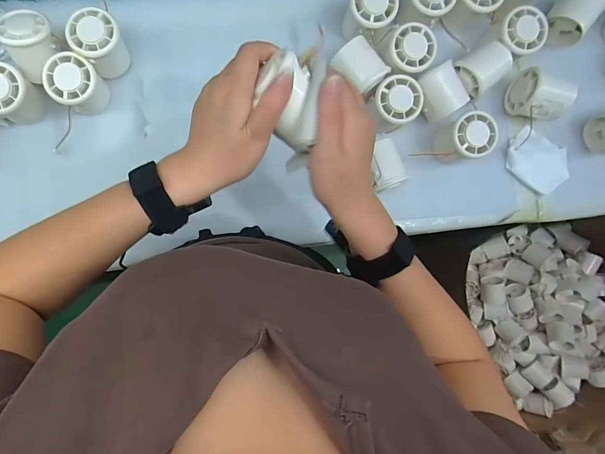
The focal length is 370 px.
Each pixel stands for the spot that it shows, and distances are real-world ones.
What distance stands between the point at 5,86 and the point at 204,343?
40.8cm

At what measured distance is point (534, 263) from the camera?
3.155ft

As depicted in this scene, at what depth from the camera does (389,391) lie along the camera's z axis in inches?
7.38

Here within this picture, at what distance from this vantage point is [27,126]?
43.4cm

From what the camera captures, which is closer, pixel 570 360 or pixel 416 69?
pixel 416 69

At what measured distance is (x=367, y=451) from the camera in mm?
153

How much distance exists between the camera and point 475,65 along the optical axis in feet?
1.58

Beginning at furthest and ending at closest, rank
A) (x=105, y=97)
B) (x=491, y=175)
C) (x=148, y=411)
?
1. (x=491, y=175)
2. (x=105, y=97)
3. (x=148, y=411)

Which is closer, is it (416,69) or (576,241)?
(416,69)

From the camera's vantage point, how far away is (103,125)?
1.474 feet

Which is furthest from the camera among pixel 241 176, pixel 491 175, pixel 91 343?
pixel 491 175

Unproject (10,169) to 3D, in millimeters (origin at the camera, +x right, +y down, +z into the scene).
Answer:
(-365, -71, 430)

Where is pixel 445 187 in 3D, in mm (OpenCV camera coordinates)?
(190, -52, 520)

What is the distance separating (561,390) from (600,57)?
80.0cm

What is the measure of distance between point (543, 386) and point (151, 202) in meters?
1.11

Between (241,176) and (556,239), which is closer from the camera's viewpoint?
(241,176)

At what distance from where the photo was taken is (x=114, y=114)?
451 mm

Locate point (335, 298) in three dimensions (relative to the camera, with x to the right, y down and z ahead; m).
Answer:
(0.019, 0.045, 0.227)

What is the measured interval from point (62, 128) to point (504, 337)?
1.07 metres

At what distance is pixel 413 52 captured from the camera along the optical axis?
17.85 inches

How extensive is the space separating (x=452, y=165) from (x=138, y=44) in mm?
437

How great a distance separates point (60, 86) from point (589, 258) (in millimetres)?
1203

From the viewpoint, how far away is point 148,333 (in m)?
0.17
